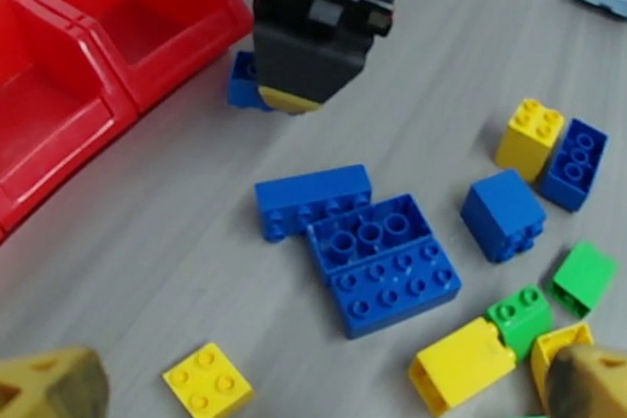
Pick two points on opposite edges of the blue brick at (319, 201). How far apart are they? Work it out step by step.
True size ≈ 6.2 cm
Endpoints: (260, 213), (371, 191)
Size in pixels = √((371 - 260)² + (213 - 191)²) = 113 px
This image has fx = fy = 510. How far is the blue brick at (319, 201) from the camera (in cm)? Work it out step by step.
Distance from the camera = focal length × true size / size in pixels = 510 × 6.2 / 113 = 28.0 cm
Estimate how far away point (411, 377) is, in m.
0.233
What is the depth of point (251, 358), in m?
0.244
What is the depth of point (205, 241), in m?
0.291
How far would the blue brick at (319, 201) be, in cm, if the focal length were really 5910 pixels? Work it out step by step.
Distance from the camera = focal length × true size / size in pixels = 5910 × 6.2 / 113 = 324.3 cm
